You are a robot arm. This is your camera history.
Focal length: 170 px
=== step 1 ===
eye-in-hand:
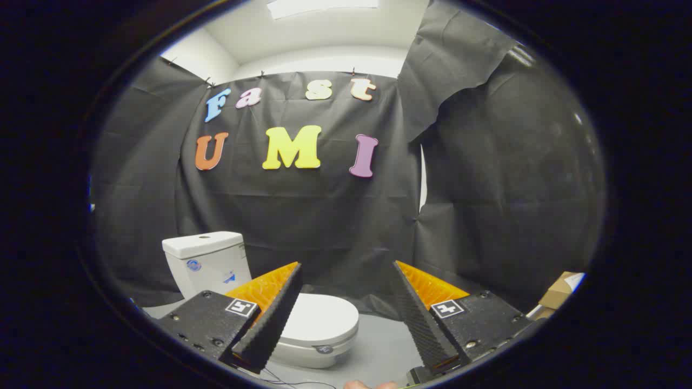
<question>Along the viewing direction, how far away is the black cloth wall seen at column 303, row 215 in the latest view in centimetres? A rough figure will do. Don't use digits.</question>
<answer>One hundred twelve centimetres</answer>
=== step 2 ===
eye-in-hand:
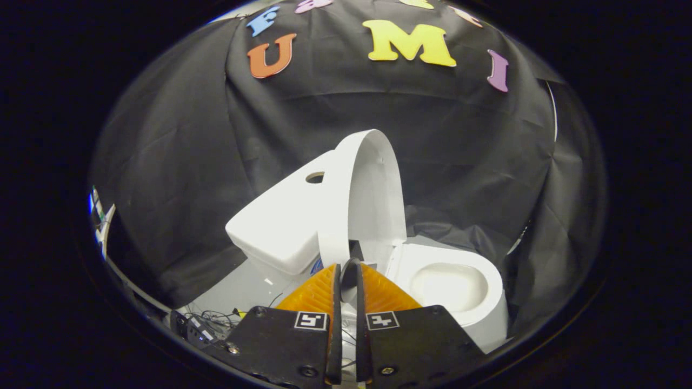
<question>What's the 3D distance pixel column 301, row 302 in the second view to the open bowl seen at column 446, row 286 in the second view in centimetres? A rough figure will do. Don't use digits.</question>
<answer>Sixty-one centimetres</answer>
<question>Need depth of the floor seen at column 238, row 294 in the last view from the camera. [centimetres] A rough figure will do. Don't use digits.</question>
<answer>Seventy-three centimetres</answer>
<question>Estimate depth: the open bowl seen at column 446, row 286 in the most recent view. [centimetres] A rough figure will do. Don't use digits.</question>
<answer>Forty-seven centimetres</answer>
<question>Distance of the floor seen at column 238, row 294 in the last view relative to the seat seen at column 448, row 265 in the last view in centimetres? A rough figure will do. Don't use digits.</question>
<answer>One hundred fourteen centimetres</answer>
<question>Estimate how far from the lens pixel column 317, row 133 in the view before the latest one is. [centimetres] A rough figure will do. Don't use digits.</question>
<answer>One hundred nine centimetres</answer>
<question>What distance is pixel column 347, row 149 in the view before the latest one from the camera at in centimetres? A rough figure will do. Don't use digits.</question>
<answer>One hundred twelve centimetres</answer>
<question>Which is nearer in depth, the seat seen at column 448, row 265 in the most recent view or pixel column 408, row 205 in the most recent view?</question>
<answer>The seat seen at column 448, row 265 in the most recent view</answer>
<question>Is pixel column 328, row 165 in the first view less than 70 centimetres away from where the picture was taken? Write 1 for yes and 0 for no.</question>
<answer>0</answer>
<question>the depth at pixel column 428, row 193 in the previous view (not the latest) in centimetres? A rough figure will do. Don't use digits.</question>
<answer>Eighty-eight centimetres</answer>
